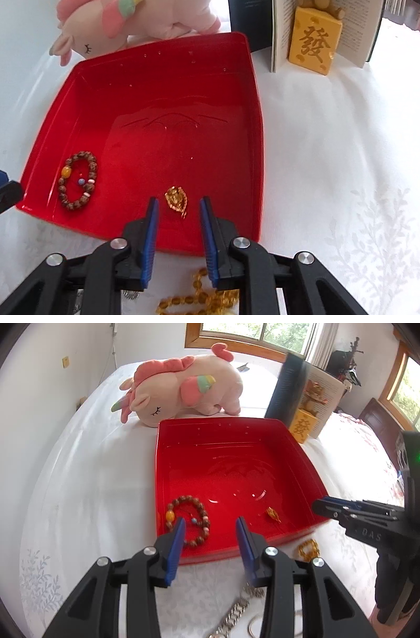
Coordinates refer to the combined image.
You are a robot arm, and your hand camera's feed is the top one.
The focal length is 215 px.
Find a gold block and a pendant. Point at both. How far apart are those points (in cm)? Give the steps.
Gold block: pixel (314, 39), depth: about 21.4 cm
Pendant: pixel (176, 200), depth: about 20.9 cm
Offset in the image plane: about 26.7 cm
Depth offset = 21.4 - 20.9 = 0.5 cm
Distance = sqrt(offset in the image plane^2 + depth offset^2) = sqrt(26.7^2 + 0.5^2) = 26.7 cm
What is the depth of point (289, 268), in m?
0.065
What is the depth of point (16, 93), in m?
0.483
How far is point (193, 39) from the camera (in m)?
0.237
